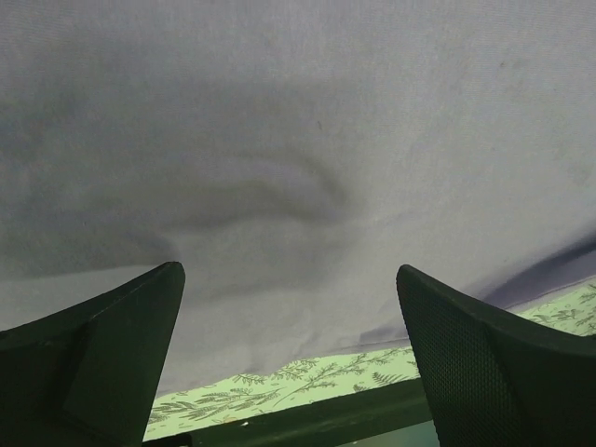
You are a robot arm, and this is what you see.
Question: Is the cloth at pixel (296,149) within 20 millimeters of the gripper's line of approach?
Answer: no

Question: The cloth at pixel (296,149): how far in front of the fingers, along the direction the hand points? Tell me briefly.
Answer: 27 millimeters from the fingertips.

